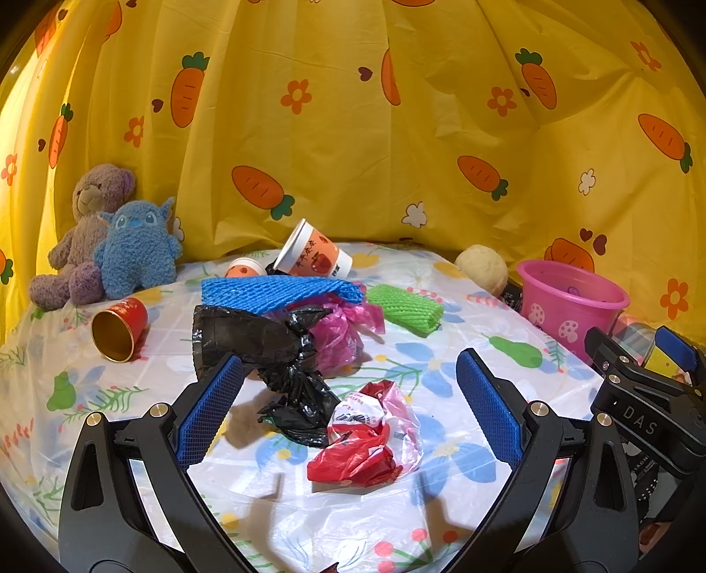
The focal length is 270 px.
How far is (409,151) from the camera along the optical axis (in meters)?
0.497

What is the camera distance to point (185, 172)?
42.1 centimetres

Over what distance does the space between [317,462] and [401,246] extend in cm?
54.3

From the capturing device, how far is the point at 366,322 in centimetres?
26.8

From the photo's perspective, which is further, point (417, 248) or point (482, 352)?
point (417, 248)

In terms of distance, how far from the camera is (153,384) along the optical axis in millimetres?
224

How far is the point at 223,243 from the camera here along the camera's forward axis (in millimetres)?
508

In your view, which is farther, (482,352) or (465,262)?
(465,262)

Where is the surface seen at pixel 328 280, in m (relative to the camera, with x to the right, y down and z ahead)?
(-0.021, -0.001, 0.277)

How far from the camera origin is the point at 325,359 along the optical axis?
0.825ft

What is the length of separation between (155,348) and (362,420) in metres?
0.289

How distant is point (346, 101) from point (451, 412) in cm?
53.4

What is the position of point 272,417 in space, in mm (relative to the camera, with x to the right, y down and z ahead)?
(-62, 110, 191)

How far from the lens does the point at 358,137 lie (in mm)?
473

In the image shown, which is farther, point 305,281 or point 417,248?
point 417,248

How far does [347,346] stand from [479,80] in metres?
0.673

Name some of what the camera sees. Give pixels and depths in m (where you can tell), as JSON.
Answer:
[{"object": "tipped paper cup", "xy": [313, 255], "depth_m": 0.308}, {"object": "green net sleeve", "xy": [404, 308]}, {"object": "flowered tablecloth", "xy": [287, 524]}, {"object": "black bag", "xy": [274, 352], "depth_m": 0.177}, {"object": "red-and-white plastic bag", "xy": [363, 438], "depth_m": 0.156}, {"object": "blue net sleeve", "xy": [277, 292]}]

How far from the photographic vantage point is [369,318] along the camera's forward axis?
268 millimetres
